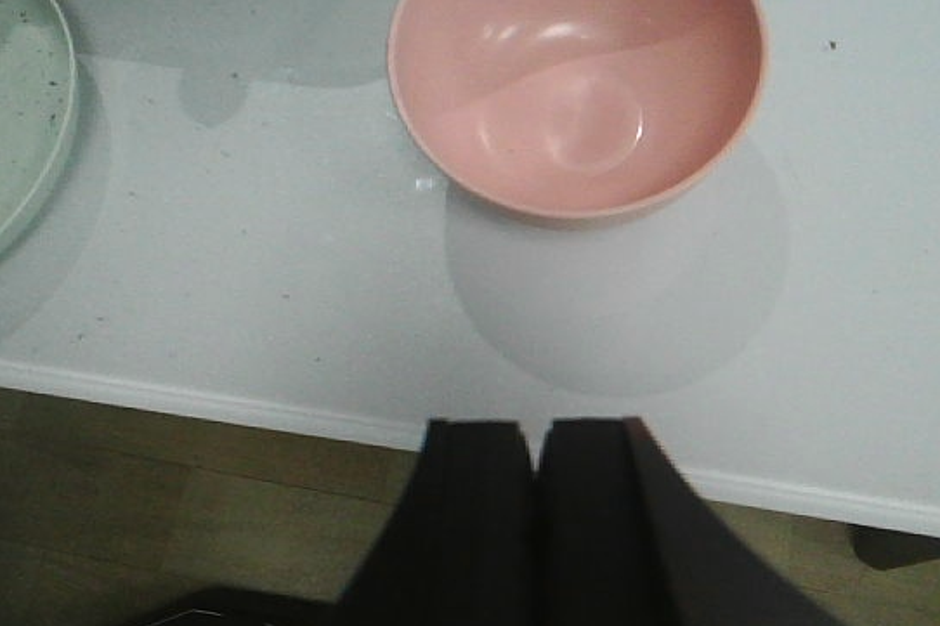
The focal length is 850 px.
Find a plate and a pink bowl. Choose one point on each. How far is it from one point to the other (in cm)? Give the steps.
Plate: pixel (23, 47), depth ≈ 37.3 cm
Pink bowl: pixel (578, 44), depth ≈ 35.7 cm
Offset across the image ≈ 24.1 cm
Depth offset = 37.3 - 35.7 = 1.6 cm
Straight-line distance = √(offset across the image² + depth offset²) = √(24.1² + 1.6²) = 24.2 cm
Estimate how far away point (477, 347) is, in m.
0.32
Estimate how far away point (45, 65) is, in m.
0.37
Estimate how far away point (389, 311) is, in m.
0.33
